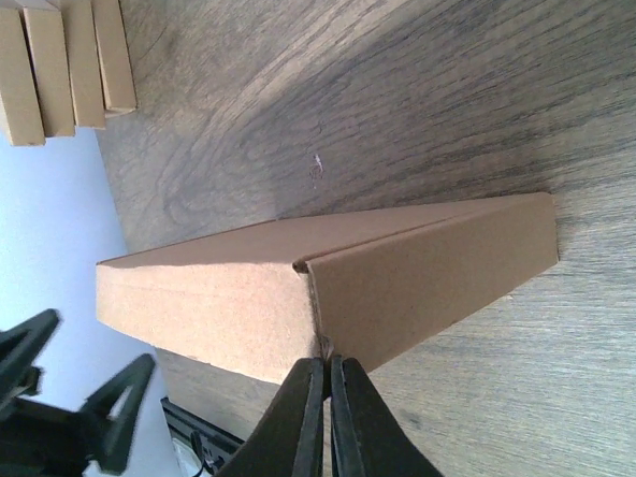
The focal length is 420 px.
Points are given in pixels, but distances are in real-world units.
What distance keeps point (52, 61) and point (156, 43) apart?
0.11 m

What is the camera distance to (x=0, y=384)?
23.6cm

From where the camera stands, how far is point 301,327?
0.315 ft

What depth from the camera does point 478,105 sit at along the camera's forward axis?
185 mm

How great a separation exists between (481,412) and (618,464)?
6.1cm

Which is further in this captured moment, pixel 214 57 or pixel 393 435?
pixel 214 57

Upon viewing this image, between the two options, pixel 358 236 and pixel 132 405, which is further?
pixel 132 405

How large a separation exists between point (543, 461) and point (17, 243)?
71.7cm

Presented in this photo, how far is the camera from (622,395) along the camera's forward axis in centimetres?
16.8

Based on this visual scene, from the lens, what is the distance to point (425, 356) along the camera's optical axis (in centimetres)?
24.3

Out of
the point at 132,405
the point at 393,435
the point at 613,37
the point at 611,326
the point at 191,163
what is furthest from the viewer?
the point at 191,163

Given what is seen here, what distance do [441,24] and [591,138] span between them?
0.08 metres

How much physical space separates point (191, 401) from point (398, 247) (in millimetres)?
573

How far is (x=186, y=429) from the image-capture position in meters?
0.65

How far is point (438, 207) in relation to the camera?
18.0cm

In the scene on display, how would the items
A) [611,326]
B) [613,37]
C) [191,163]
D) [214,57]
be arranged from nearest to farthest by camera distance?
[613,37]
[611,326]
[214,57]
[191,163]

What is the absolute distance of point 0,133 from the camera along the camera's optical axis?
0.64 metres

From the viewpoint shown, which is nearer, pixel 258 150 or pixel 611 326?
pixel 611 326

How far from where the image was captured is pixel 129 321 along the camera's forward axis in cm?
19.0

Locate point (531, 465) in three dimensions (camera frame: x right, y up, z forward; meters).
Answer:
(0.106, -0.113, 0.208)

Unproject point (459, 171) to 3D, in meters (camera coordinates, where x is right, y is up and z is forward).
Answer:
(0.068, 0.032, 0.200)

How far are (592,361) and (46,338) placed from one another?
294 millimetres

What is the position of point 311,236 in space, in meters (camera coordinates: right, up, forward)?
(-0.002, 0.001, 0.147)
